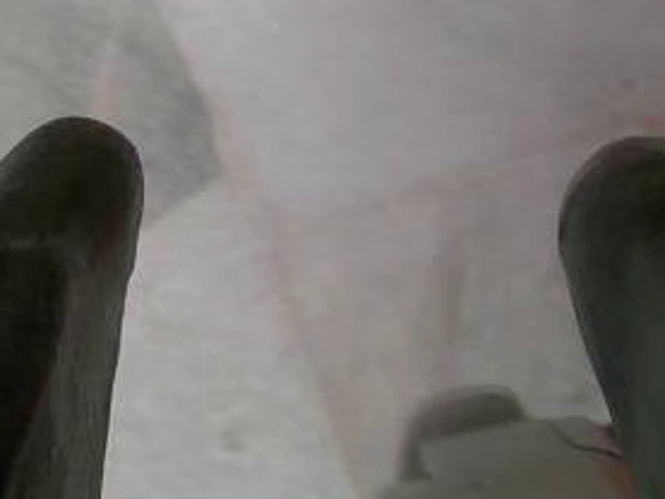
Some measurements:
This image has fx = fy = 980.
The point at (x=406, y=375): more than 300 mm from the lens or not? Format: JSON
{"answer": true}
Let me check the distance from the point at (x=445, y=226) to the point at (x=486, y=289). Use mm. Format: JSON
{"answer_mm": 43}
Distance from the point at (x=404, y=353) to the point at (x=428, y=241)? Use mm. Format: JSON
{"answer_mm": 68}
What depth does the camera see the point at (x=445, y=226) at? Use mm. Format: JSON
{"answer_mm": 588}
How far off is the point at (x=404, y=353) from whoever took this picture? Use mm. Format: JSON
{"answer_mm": 574}
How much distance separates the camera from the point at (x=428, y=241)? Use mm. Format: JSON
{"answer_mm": 586}
